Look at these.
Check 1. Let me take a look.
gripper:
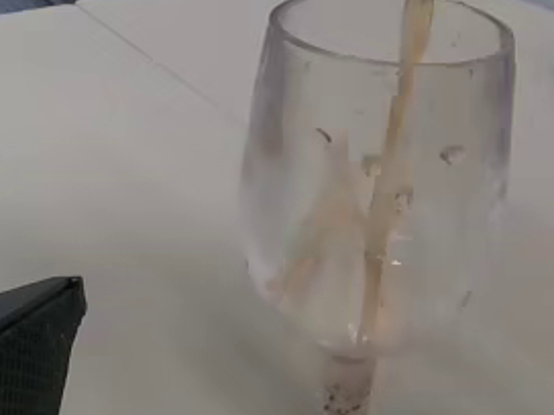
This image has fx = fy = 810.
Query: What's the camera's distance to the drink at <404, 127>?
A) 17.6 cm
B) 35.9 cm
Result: A)
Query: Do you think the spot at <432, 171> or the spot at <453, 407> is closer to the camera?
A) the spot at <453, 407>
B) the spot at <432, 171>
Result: B)
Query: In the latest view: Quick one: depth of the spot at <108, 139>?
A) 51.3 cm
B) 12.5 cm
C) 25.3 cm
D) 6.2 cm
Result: A)
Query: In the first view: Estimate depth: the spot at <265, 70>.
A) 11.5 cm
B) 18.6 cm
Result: B)
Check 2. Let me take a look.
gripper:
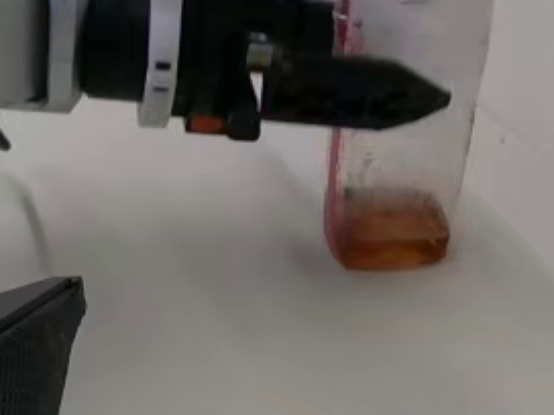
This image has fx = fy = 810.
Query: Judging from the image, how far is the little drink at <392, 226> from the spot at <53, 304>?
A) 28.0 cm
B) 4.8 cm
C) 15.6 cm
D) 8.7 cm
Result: A)
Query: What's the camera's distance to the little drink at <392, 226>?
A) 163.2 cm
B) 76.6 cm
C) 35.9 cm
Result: C)
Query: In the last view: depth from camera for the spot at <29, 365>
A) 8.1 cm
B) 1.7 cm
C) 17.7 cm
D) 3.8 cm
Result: A)
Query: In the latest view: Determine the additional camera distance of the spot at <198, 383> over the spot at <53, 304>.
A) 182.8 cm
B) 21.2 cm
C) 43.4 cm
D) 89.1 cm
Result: B)
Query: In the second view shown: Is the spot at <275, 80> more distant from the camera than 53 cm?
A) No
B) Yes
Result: A)
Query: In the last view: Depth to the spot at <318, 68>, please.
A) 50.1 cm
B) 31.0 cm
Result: B)
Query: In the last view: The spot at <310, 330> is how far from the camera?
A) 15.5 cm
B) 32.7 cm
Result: B)
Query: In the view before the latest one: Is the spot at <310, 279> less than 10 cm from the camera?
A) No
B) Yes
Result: A)
